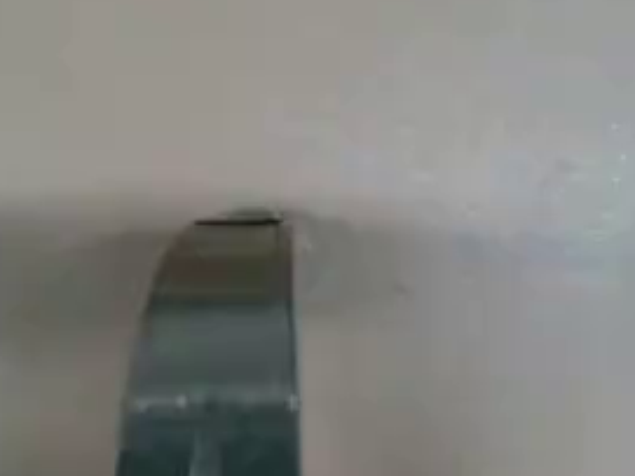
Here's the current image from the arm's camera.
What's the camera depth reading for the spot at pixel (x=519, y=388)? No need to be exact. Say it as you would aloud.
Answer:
one hundred ninety-two millimetres
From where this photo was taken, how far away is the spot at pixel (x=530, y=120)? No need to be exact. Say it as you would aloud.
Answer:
one hundred ninety-two millimetres
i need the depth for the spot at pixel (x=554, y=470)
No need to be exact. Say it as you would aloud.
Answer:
one hundred ninety-two millimetres
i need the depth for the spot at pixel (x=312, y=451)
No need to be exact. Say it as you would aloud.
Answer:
one hundred ninety millimetres
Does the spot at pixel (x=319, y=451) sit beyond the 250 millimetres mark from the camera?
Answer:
no
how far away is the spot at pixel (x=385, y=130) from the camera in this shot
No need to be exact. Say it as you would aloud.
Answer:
one hundred ninety-one millimetres
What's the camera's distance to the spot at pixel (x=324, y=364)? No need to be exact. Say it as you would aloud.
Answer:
one hundred ninety millimetres
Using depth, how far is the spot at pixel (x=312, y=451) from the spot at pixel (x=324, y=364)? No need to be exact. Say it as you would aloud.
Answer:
nineteen millimetres
